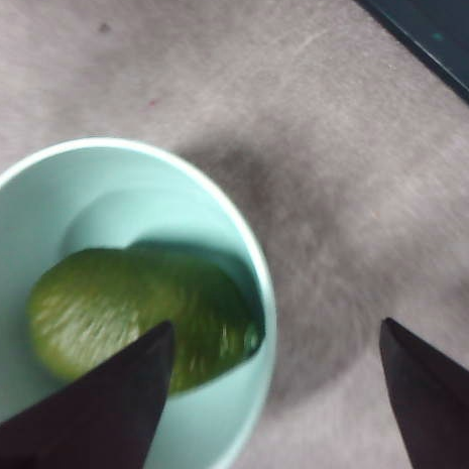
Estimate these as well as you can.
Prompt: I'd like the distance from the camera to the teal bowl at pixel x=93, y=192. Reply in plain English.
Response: That's 17.9 cm.

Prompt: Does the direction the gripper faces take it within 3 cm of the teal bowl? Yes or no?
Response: No

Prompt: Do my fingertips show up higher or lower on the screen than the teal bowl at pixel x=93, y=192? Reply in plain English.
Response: In the 2D image, the fingertips appear lower than the teal bowl at pixel x=93, y=192.

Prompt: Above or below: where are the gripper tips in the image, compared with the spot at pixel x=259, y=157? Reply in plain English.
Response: In the image, the gripper tips are below the spot at pixel x=259, y=157.

